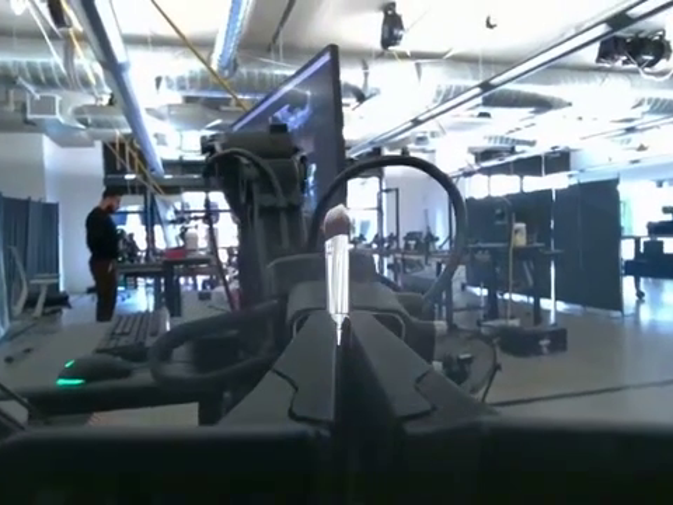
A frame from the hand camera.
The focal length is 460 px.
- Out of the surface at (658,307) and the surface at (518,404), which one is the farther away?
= surface at (658,307)
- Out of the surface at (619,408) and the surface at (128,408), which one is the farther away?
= surface at (619,408)
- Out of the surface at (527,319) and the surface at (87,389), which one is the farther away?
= surface at (527,319)
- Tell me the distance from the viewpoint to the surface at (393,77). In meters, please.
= 4.47
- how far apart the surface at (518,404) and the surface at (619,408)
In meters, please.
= 0.60
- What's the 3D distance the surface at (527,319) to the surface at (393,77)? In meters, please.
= 2.65
